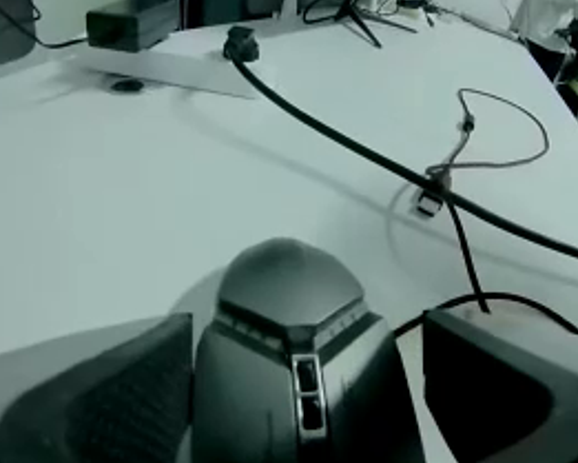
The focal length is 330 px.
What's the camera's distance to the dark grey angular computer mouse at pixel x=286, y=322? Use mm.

That's 105 mm.

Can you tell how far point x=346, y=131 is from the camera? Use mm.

274 mm.

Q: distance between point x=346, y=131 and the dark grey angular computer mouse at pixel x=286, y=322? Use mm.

About 210 mm.

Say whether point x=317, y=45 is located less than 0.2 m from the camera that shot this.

no

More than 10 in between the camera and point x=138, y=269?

no

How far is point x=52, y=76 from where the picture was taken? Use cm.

It's about 27.6 cm away.

